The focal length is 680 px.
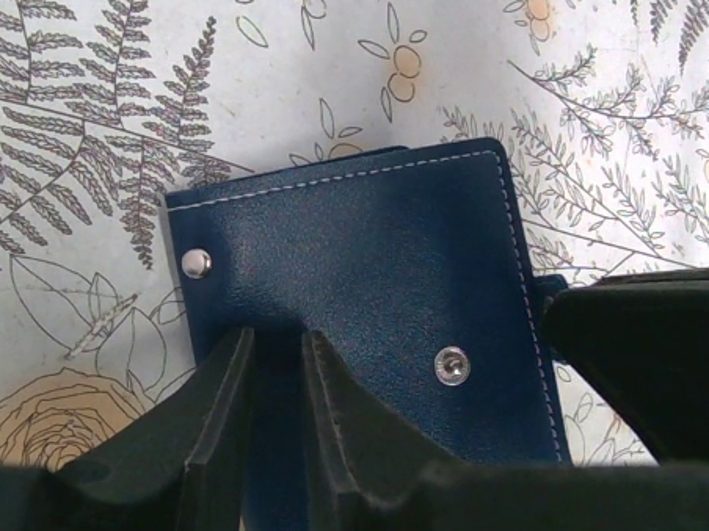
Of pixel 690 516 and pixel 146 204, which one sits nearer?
pixel 690 516

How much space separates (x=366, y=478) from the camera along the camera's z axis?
0.239ft

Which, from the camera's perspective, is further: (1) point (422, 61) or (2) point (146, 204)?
(1) point (422, 61)

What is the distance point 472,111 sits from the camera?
0.667 feet

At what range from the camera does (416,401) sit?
0.16 metres

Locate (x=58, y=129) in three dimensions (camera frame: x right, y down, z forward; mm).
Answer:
(-62, -29, 136)

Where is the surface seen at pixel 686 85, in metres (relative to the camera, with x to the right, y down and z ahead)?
(0.125, -0.069, 0.268)

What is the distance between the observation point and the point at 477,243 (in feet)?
0.53

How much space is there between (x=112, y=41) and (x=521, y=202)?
0.423 feet

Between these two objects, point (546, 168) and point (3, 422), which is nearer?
point (3, 422)

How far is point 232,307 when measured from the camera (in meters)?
0.15

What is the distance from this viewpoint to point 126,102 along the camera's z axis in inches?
5.67

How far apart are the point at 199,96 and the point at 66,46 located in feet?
0.10

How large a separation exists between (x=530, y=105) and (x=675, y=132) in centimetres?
7.7

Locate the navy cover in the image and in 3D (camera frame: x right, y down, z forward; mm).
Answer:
(370,254), at (3, -3, 155)

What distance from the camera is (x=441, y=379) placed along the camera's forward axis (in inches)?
6.35

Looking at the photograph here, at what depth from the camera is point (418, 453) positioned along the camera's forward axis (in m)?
0.08

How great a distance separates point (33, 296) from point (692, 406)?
12.8cm
